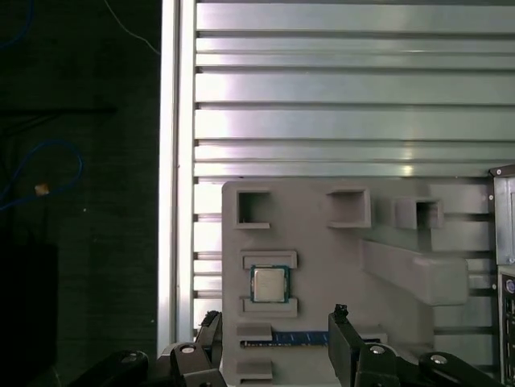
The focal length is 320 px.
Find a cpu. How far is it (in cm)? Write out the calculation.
Pixel: (269, 284)
Edge pixels: (250, 284), (289, 284)
Apparent size = 289 - 250 = 39 px
Physical size: about 3.8 cm
Depth = focal length * physical size / apparent size = 320 * 3.8 / 39 = 31.2 cm
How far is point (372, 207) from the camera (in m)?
0.33
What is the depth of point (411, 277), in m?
0.21
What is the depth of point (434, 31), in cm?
34.7
